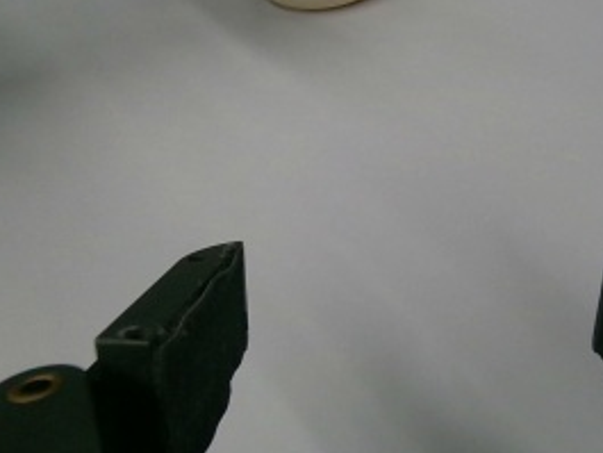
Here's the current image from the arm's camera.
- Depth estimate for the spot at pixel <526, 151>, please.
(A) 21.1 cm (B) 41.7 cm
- A
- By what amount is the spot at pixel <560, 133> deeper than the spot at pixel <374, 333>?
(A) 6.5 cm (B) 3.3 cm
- B
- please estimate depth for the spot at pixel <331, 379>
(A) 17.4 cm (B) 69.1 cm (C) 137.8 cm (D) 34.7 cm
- A
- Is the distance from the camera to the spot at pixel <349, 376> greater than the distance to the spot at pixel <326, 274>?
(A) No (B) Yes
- A
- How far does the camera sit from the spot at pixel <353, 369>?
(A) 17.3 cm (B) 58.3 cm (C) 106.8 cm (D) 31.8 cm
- A
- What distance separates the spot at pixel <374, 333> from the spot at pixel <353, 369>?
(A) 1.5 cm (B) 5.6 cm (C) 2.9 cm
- A
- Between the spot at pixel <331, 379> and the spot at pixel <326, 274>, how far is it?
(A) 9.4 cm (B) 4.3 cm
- B
